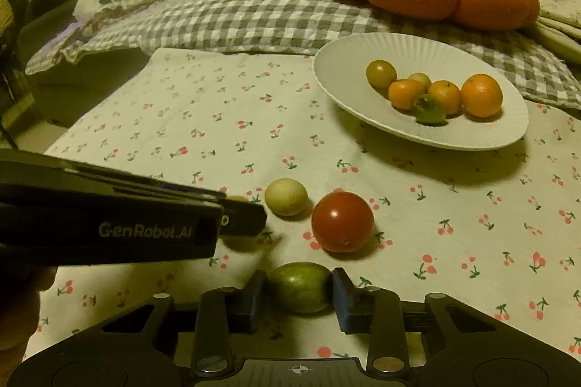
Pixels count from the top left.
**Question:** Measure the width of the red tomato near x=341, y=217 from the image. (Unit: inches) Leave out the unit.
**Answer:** 1.4

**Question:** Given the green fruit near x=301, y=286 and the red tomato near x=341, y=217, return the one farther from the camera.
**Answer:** red tomato

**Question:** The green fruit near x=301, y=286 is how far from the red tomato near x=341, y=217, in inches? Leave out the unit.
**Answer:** 2.1

